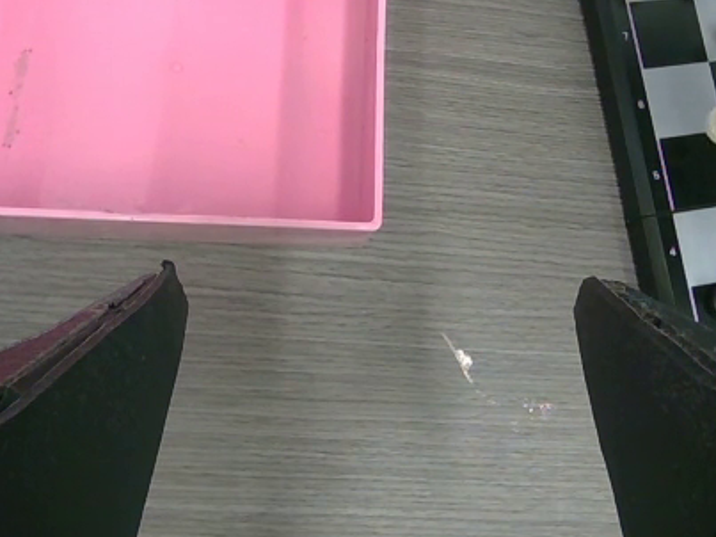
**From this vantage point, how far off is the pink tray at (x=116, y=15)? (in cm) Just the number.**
29.4

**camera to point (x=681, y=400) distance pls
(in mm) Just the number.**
99

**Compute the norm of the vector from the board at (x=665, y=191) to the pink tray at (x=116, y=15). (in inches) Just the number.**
9.6

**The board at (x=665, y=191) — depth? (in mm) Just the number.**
286

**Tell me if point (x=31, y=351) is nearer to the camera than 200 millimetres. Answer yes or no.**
yes

